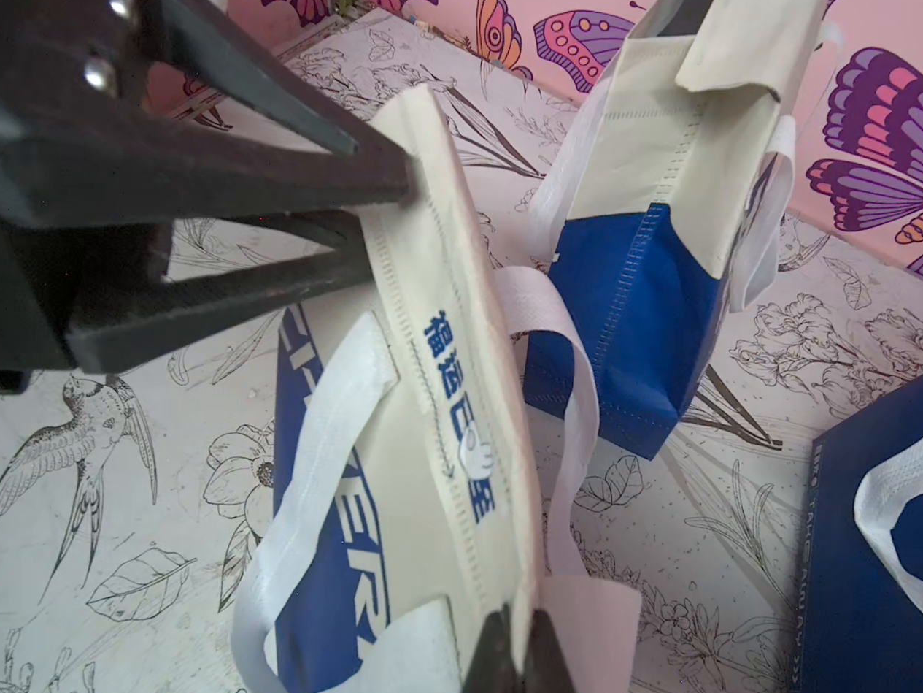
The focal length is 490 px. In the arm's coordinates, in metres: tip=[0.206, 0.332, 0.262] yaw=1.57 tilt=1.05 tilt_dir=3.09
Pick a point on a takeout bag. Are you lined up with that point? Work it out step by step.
Takeout bag: pixel (398, 548)
Where the gripper would land, going straight down: (477, 691)
Gap right in the image ~ -0.030 m
Gap up in the image ~ 0.024 m
Image right, in the arm's axes = (cos(yaw), sin(yaw)) = (cos(1.57), sin(1.57)) = (0.001, 1.000)
Image up, in the arm's axes = (-sin(yaw), cos(yaw)) = (-1.000, 0.001)
Move = gap right * image right + gap up * image up = -0.030 * (0.001, 1.000) + 0.024 * (-1.000, 0.001) = (-0.024, -0.030) m
Target = tip + move = (0.206, 0.332) + (-0.024, -0.030) = (0.182, 0.302) m
Length of the move = sqrt((-0.024)**2 + (-0.030)**2) = 0.038 m
Lined up (within 0.02 m)? 0.038 >= 0.02, so no
